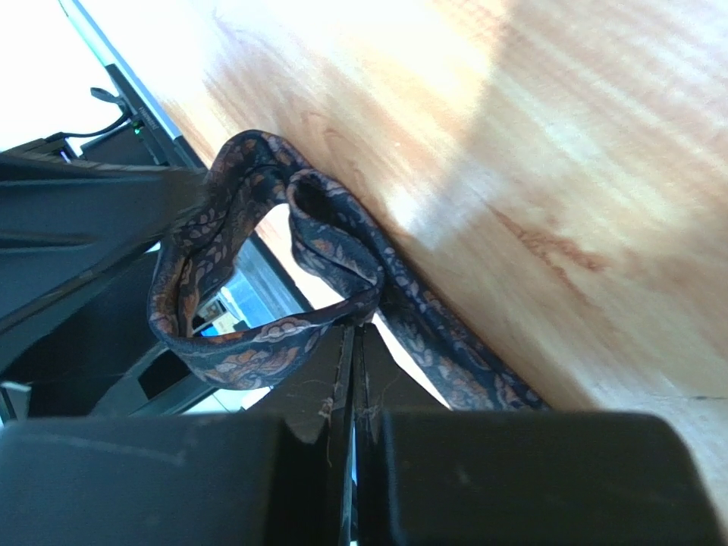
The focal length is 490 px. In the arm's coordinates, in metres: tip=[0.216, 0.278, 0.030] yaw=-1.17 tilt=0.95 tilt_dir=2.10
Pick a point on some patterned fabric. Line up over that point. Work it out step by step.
Patterned fabric: at (261, 177)
Going straight down, the gripper lands at: (407, 293)
Gap right in the picture ≈ -0.069 m
Gap up in the picture ≈ 0.004 m
Picture right, in the arm's axes = (cos(yaw), sin(yaw)) = (cos(-1.17), sin(-1.17)) = (0.390, -0.921)
Picture up, in the arm's axes = (-sin(yaw), cos(yaw)) = (0.921, 0.390)
Move = gap right · picture right + gap up · picture up = -0.069 · (0.390, -0.921) + 0.004 · (0.921, 0.390) = (-0.023, 0.065) m
Target = tip + move = (0.216, 0.278) + (-0.023, 0.065) = (0.193, 0.343) m
Distance to move = √((-0.023)² + 0.065²) = 0.069 m
Lined up before moving (within 0.02 m)? 0.069 ≥ 0.02, so no
